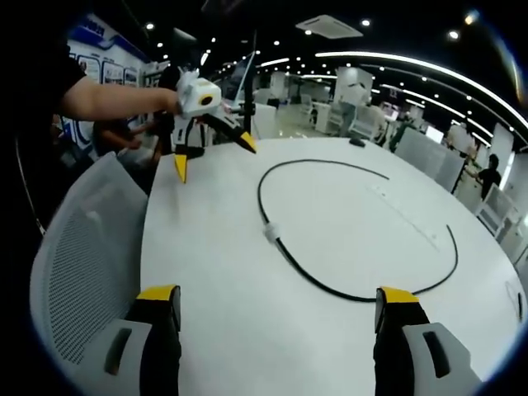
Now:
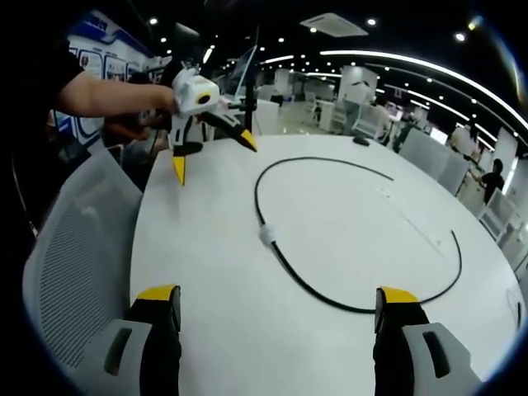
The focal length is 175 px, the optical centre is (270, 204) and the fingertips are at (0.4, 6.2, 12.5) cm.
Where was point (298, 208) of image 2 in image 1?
[299, 207]
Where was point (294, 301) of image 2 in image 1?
[298, 297]
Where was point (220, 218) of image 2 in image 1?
[225, 218]
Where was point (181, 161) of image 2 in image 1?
[183, 160]
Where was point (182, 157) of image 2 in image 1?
[184, 157]
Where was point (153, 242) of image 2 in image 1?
[159, 243]
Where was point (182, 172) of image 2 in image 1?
[184, 172]
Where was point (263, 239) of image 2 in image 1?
[268, 236]
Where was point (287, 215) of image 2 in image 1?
[289, 214]
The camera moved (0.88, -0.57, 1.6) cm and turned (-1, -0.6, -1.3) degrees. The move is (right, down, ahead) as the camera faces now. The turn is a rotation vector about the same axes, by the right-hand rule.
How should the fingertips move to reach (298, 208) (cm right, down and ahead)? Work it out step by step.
In image 1: (299, 207)
Lens distortion: small
Without the rotation = (299, 207) rotated by (1, 0.6, 1.3) degrees = (301, 205)
Disparity in x = 301 - 298 = 3 px, too small to triangulate
Depth by eye ≈ 34.3 cm
Right of the camera = (x - centre x) * depth / focal length = (298 - 270) * 34.3 / 175 = 5.5 cm
Down from the camera = (y - centre y) * depth / focal length = (208 - 204) * 34.3 / 175 = 0.8 cm
From the fingertips = (right, down, depth) - fingertips = (5.5, 0.8, 34.3) - (0.4, 6.2, 12.5) = (5.1, -5.4, 21.8) cm
Is that point where the fingertips would close? no
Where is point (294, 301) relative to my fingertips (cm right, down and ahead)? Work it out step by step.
In image 1: (298, 297)
Lens distortion: too large to triangulate
Depth by eye ≈ 19.4 cm
Right of the camera ≈ 3.1 cm
Down from the camera ≈ 12.1 cm
From the fingertips = (right, down, depth) - fingertips = (3.1, 12.1, 19.4) - (0.4, 6.2, 12.5) = (2.7, 5.9, 6.9) cm
Is that point where the fingertips would close? no
